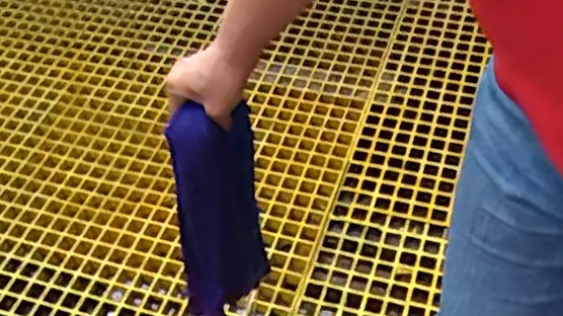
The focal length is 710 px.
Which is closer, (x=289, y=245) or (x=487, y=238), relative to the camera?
(x=487, y=238)

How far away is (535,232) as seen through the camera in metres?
0.629

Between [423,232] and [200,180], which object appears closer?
[200,180]

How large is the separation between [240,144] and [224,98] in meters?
0.107

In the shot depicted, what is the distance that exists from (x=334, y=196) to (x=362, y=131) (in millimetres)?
213

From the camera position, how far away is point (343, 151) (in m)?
1.615

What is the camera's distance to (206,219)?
0.738 meters

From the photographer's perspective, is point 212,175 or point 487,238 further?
point 212,175

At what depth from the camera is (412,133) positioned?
5.376 ft

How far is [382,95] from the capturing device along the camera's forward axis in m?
1.724

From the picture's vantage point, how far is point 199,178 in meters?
0.709

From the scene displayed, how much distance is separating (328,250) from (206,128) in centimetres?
78.4

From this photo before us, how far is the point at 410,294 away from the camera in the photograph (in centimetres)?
134.0

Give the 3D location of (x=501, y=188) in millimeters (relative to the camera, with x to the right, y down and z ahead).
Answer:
(194, 27, 621)

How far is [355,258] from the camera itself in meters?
1.415

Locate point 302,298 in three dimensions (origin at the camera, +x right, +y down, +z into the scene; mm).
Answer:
(40, 270, 1356)

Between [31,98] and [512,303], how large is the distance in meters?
0.467

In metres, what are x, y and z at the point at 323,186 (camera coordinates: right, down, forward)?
(0.091, 0.063, 1.536)

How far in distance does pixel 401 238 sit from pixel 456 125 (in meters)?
0.339

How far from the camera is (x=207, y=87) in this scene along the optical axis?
67.1 centimetres

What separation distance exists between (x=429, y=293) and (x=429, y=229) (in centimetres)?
15.5

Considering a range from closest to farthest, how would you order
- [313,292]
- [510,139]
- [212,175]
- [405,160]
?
[510,139] → [212,175] → [313,292] → [405,160]

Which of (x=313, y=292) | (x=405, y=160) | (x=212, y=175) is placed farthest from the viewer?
(x=405, y=160)
